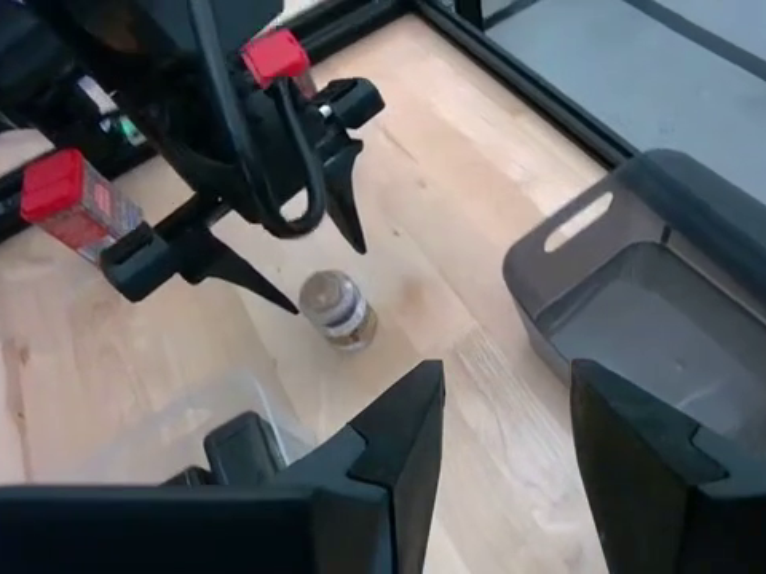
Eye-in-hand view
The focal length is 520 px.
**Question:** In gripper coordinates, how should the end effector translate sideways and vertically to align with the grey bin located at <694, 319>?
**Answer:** 147 millimeters to the right, then 83 millimeters down

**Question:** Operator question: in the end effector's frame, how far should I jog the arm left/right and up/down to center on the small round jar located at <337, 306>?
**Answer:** 87 millimeters to the left, then 72 millimeters down

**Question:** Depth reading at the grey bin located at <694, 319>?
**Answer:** approx. 339 millimeters

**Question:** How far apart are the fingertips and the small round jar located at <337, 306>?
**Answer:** approx. 237 millimeters

